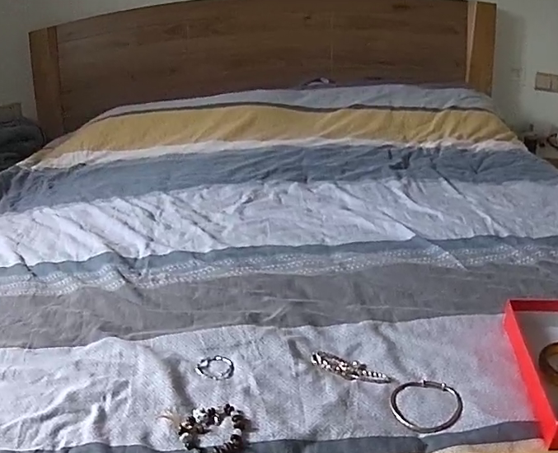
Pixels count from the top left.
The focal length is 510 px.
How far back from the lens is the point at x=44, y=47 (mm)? 1842 millimetres
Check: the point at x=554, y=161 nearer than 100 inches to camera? yes
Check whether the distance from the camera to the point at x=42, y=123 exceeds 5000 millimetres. no
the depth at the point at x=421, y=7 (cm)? 184.2 centimetres
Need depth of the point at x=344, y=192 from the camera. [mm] 1062 millimetres
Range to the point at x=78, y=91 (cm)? 192.0 centimetres
